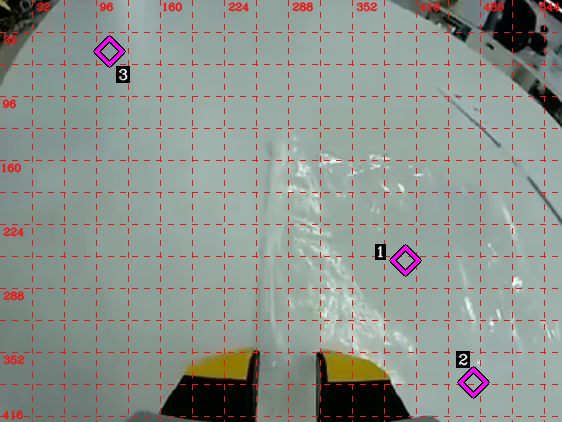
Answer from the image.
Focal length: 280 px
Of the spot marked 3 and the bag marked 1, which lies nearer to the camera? The bag marked 1
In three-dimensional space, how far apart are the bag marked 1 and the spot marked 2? Around 0.093 m
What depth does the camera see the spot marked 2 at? Around 0.116 m
